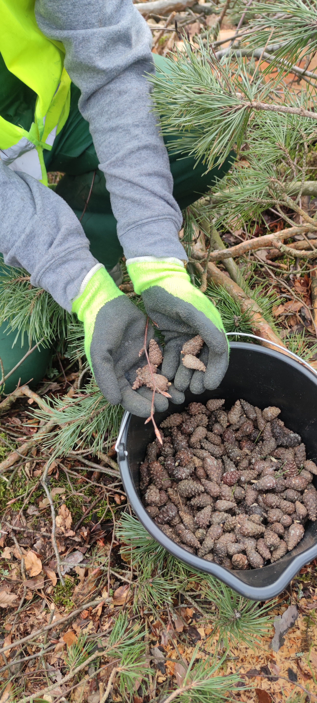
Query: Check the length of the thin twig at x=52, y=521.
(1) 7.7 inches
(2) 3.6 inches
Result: (1) 7.7 inches
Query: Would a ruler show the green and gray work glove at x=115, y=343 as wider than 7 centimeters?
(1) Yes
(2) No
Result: (1) Yes
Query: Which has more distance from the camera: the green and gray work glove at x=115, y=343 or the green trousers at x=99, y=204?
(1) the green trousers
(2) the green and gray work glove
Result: (1) the green trousers
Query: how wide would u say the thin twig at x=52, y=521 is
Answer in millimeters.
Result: 4 millimeters
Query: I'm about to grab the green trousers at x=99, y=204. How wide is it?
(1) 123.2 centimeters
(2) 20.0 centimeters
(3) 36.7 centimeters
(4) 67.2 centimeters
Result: (3) 36.7 centimeters
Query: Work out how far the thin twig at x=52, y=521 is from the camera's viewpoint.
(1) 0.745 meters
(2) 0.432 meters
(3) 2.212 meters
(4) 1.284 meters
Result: (1) 0.745 meters
